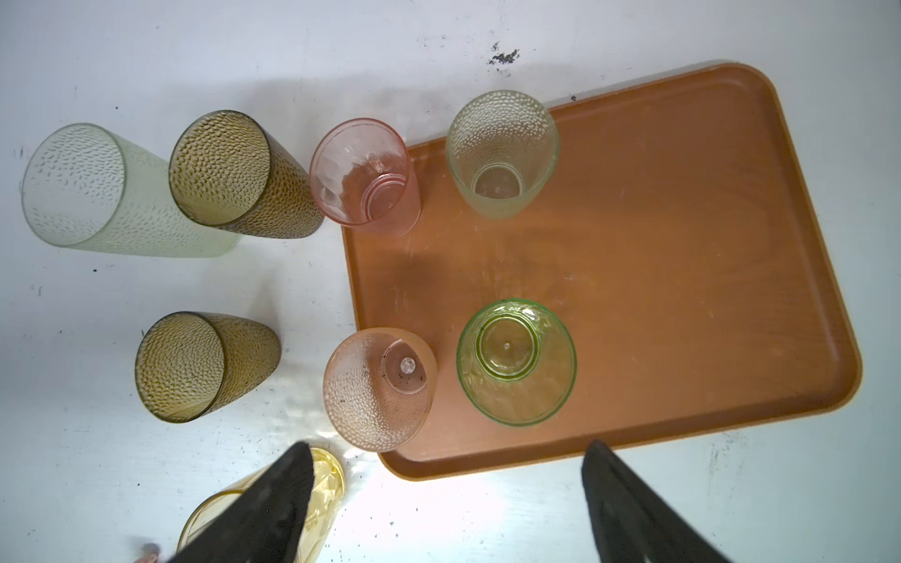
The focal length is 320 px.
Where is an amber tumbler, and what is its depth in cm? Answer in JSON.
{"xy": [208, 356], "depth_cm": 28.0}
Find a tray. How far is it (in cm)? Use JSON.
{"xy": [664, 243], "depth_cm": 26.5}
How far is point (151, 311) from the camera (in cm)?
32.0
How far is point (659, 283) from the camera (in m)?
0.26
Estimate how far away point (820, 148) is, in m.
0.26
